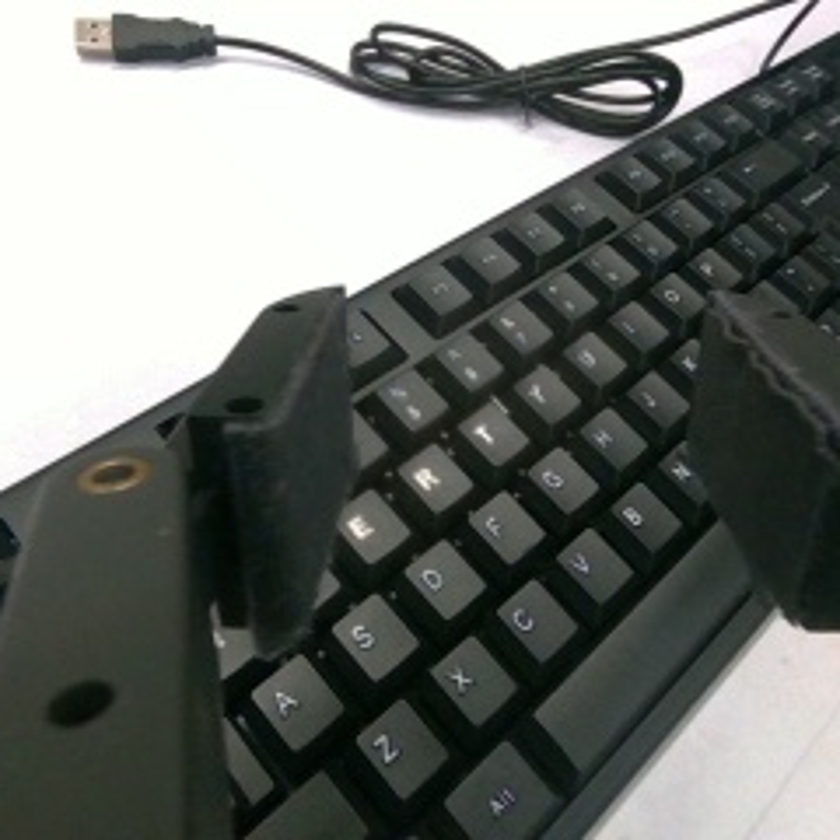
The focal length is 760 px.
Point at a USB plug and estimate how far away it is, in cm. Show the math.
Position in the image: (124, 40)
Endpoints: (75, 38), (215, 38)
Apparent size = 215 − 75 = 140 px
Actual size ≈ 4.6 cm
Depth = focal length × actual size ÷ apparent size = 760 × 4.6 ÷ 140 = 25.0 cm
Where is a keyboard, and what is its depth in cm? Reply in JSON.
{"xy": [540, 607], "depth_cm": 16.1}
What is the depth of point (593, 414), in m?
0.196
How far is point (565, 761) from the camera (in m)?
0.148
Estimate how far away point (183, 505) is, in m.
0.075
